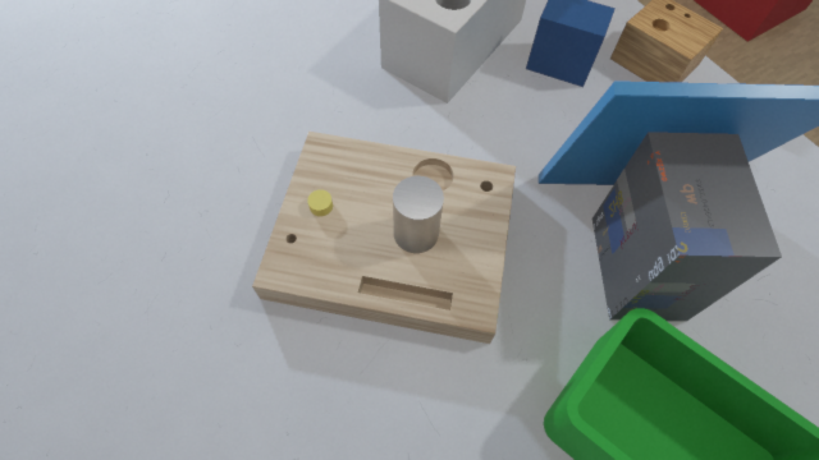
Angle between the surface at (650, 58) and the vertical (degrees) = 0
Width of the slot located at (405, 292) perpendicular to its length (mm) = 12
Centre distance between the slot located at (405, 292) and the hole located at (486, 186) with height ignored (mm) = 103
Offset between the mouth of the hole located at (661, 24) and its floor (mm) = 9
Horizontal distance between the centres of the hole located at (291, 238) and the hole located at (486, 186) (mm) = 145
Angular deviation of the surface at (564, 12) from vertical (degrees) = 90
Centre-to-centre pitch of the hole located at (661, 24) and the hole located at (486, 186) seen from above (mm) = 218
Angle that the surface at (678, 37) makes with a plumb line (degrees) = 90
